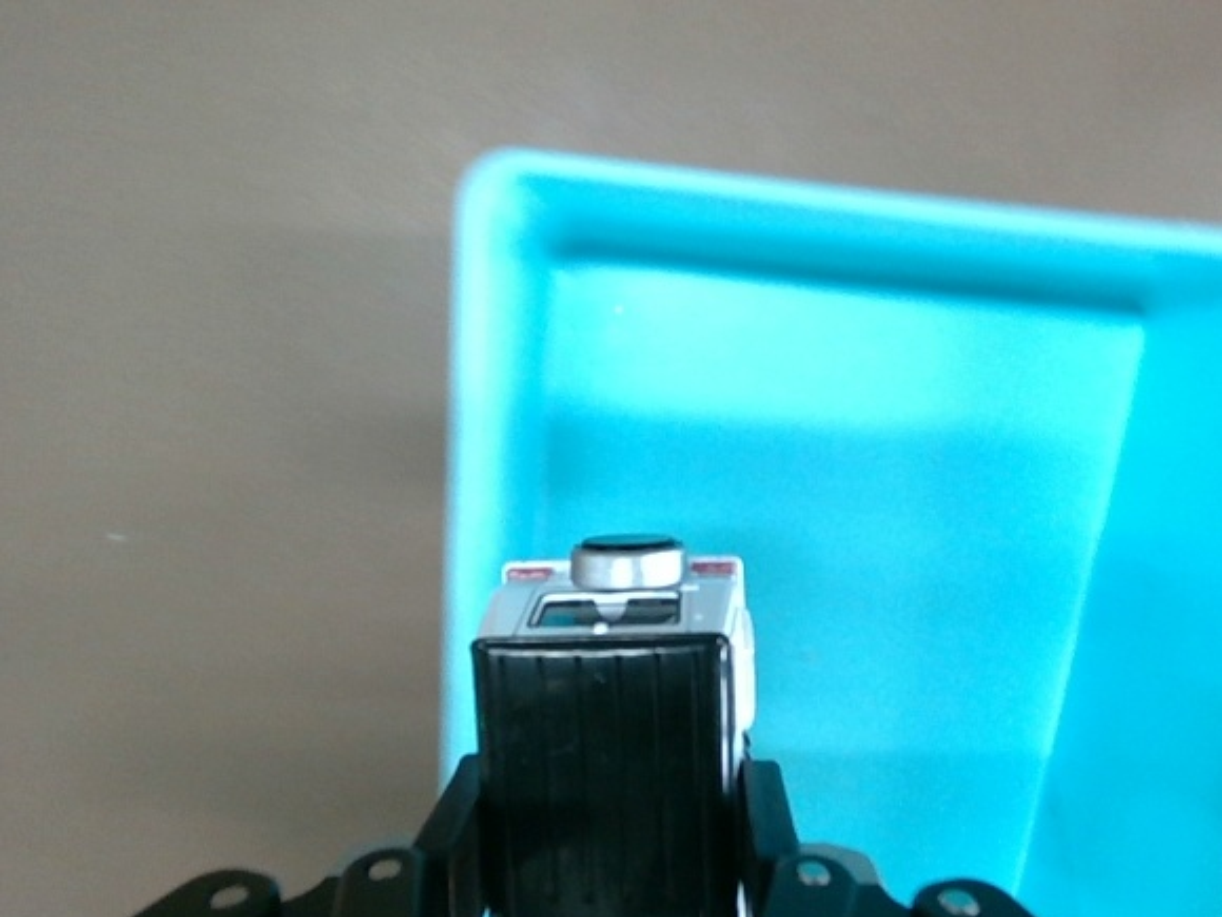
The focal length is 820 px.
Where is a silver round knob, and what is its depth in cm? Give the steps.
Location: (616, 559)
Opposite edges: (572, 562), (683, 562)
Apparent size = 683 - 572 = 111 px
Actual size ≈ 2.2 cm
Distance = focal length * actual size / apparent size = 820 * 2.2 / 111 = 16.3 cm
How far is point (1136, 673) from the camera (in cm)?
29.7
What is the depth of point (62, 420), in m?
0.30
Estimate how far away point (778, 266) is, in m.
0.28
